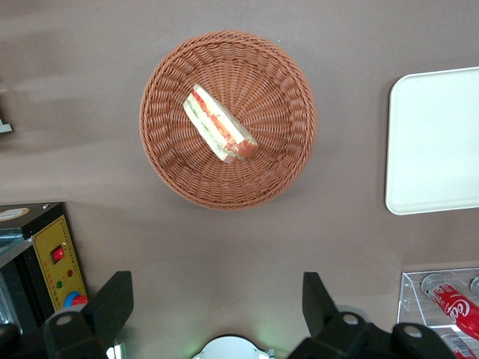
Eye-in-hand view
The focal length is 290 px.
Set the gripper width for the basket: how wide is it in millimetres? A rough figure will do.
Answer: Around 290 mm.
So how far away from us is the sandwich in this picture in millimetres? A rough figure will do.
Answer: Around 431 mm.
